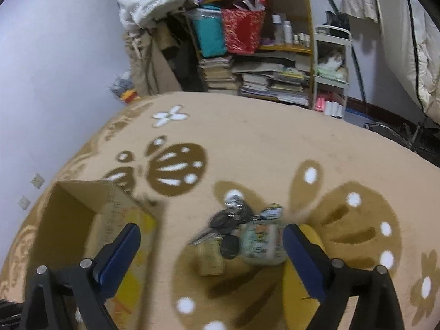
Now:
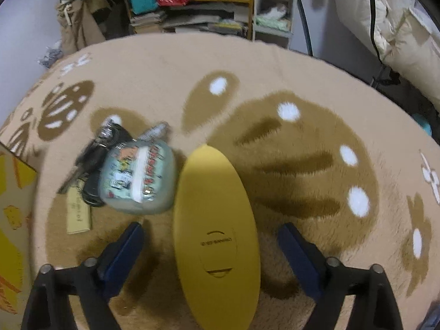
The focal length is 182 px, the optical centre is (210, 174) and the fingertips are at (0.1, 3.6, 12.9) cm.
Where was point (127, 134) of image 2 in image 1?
[249, 208]
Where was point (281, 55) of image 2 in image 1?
[350, 137]
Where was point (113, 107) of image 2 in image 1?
[233, 182]
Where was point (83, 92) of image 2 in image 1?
[196, 157]
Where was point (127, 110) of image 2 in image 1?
[247, 188]
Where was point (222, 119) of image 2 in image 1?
[314, 204]
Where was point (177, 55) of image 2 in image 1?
[275, 135]
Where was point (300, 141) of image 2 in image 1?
[358, 221]
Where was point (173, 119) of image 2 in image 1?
[282, 201]
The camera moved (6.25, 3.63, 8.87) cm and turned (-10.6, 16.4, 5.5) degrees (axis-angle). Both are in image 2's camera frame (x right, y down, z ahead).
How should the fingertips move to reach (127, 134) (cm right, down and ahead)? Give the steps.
Same point in image 1: (249, 208)
Lens distortion: too large to triangulate
Estimated depth ≈ 14.7 cm
Right of the camera ≈ -7.5 cm
Down from the camera ≈ -3.6 cm
From the fingertips = (right, down, depth) − fingertips = (-7.5, -3.6, 14.7) − (0.1, 3.6, 12.9) = (-7.6, -7.2, 1.8) cm
Is that point where the fingertips would close? no
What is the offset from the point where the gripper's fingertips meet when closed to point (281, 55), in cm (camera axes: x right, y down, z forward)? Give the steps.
Same point in image 1: (350, 137)
Lens distortion: too large to triangulate
Estimated depth ≈ 21.7 cm
Right of the camera ≈ 10.7 cm
Down from the camera ≈ -18.1 cm
From the fingertips = (right, down, depth) − fingertips = (10.7, -18.1, 21.7) − (0.1, 3.6, 12.9) = (10.6, -21.7, 8.8) cm
Is that point where the fingertips would close? no
